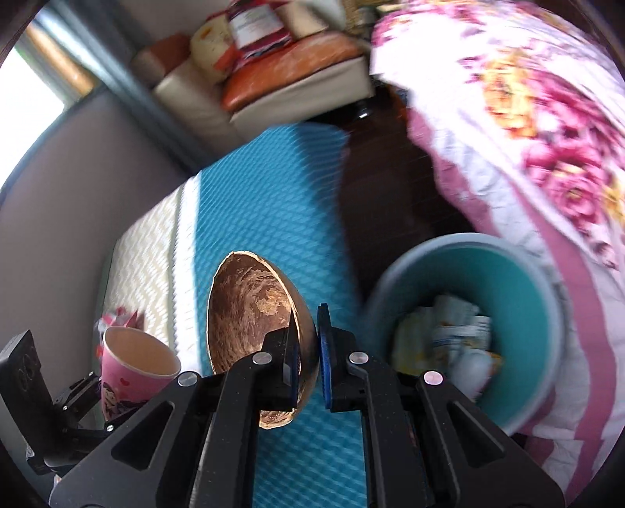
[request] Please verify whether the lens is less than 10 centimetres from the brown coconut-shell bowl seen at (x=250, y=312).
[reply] no
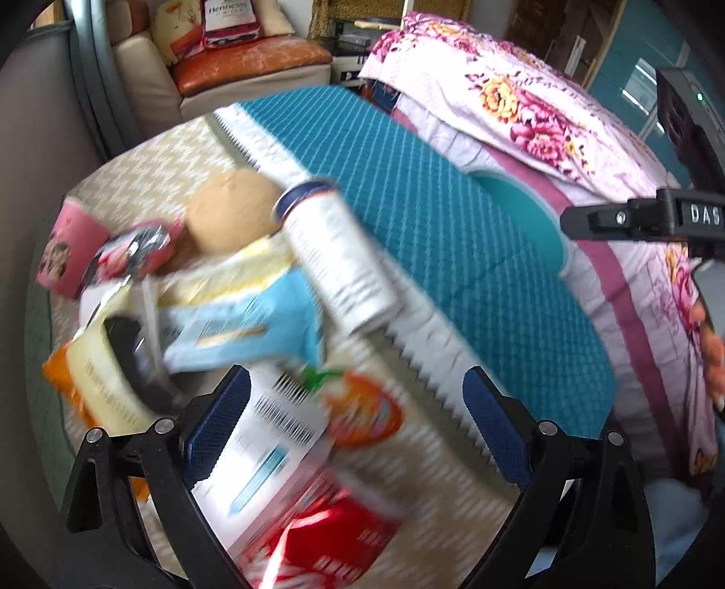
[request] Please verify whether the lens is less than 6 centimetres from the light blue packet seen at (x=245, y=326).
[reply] no
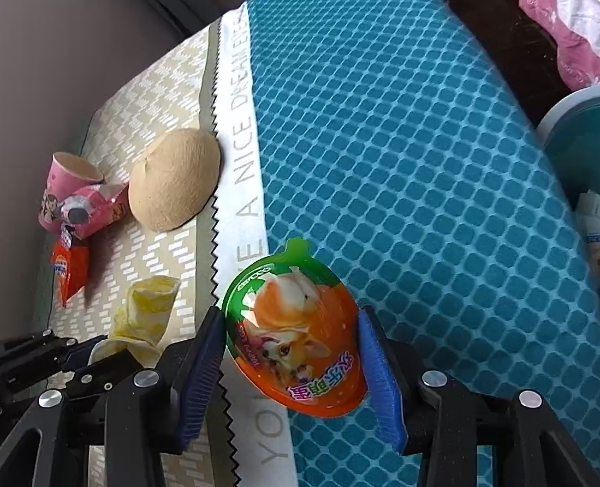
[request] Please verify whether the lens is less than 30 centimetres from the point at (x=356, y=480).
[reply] yes
